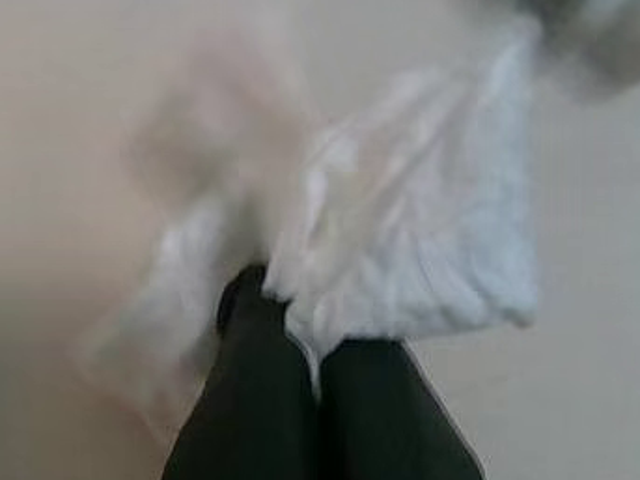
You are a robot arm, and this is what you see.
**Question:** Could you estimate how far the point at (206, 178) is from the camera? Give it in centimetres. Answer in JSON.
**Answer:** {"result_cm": 10.6}

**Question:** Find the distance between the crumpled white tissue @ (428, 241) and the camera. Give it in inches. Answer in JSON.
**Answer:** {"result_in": 3.1}

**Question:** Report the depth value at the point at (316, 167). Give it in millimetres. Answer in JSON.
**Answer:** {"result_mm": 93}

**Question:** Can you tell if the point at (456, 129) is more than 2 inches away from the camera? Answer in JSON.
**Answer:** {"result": true}

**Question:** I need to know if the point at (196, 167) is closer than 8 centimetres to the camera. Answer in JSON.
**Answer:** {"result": false}

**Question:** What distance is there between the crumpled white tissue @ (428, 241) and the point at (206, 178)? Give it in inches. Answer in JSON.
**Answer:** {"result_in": 1.5}

